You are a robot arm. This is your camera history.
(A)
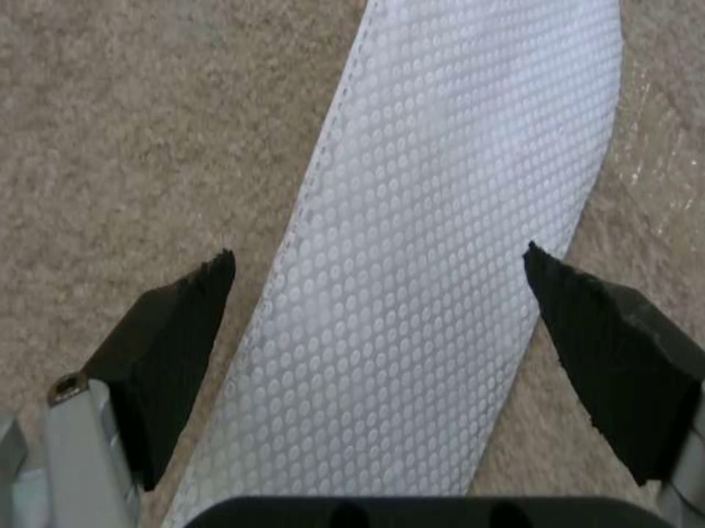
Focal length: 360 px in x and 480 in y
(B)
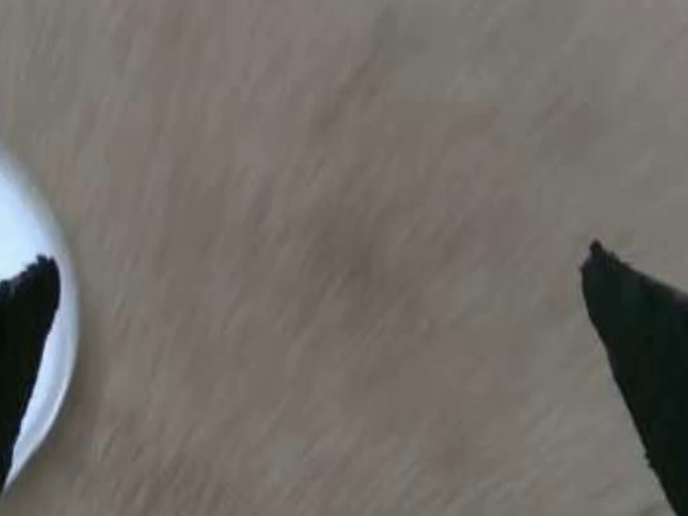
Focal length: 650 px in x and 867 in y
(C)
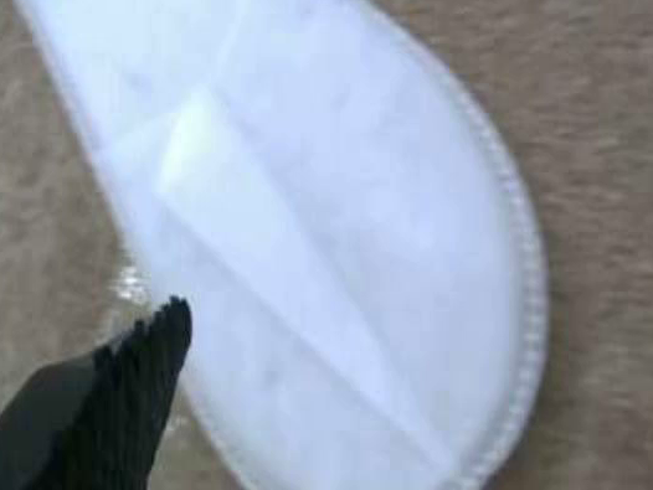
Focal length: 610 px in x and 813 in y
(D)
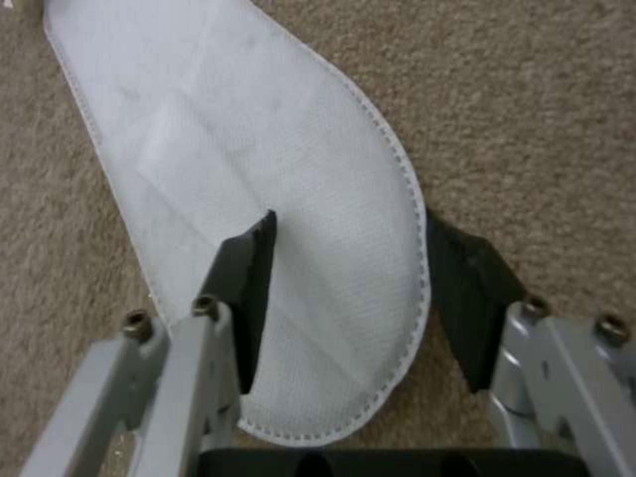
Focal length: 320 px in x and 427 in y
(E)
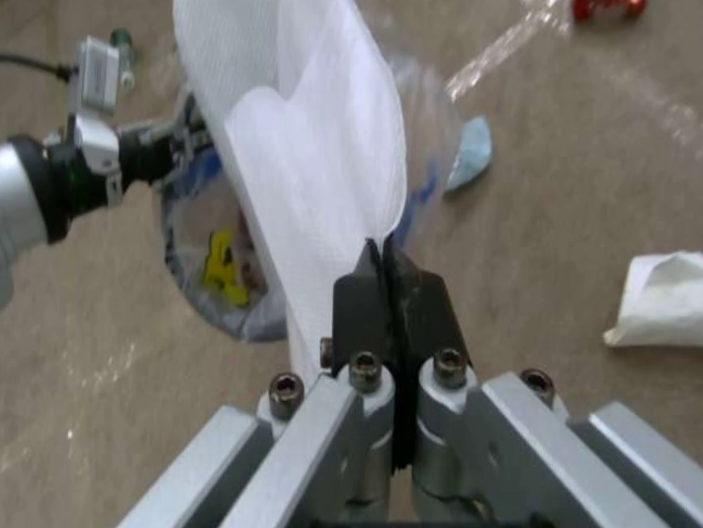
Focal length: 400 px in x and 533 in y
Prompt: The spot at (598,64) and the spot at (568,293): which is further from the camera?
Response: the spot at (598,64)

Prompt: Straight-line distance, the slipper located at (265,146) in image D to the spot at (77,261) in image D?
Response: 4.0 inches

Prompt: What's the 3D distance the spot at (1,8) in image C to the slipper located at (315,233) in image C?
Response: 6.7 inches

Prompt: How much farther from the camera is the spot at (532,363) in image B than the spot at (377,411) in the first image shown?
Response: 5.9 inches

